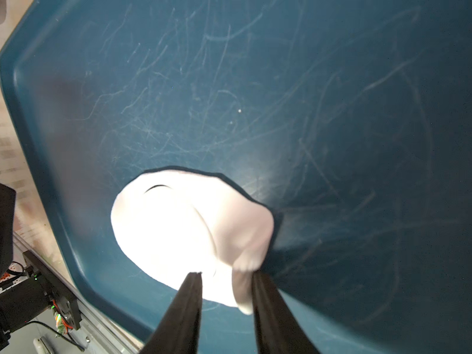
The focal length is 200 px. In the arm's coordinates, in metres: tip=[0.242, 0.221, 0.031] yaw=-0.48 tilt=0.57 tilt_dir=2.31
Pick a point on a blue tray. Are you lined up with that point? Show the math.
Blue tray: pixel (341, 103)
Spot straight below the gripper: (227, 284)
Error right in the image ~ 0.037 m
Error up in the image ~ 0.078 m
Image right, in the arm's axes = (cos(yaw), sin(yaw)) = (cos(-0.48), sin(-0.48)) = (0.887, -0.462)
Image up, in the arm's axes = (-sin(yaw), cos(yaw)) = (0.462, 0.887)
Move = error right * image right + error up * image up = 0.037 * (0.887, -0.462) + 0.078 * (0.462, 0.887) = (0.069, 0.052) m
Goal = tip + move = (0.242, 0.221) + (0.069, 0.052) = (0.311, 0.273) m
Distance to move = sqrt(0.069**2 + 0.052**2) = 0.086 m
Lined up (within 0.02 m)? 0.086 >= 0.02, so no
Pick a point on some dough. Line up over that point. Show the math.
Dough: pixel (188, 225)
Spot straight below the gripper: (227, 284)
Error right in the image ~ -0.032 m
Error up in the image ~ 0.016 m
Image right, in the arm's axes = (cos(yaw), sin(yaw)) = (cos(-0.48), sin(-0.48)) = (0.887, -0.462)
Image up, in the arm's axes = (-sin(yaw), cos(yaw)) = (0.462, 0.887)
Move = error right * image right + error up * image up = -0.032 * (0.887, -0.462) + 0.016 * (0.462, 0.887) = (-0.021, 0.029) m
Goal = tip + move = (0.242, 0.221) + (-0.021, 0.029) = (0.221, 0.250) m
Distance to move = sqrt((-0.021)**2 + 0.029**2) = 0.036 m
Lined up to begin with (within 0.02 m)? 0.036 >= 0.02, so no
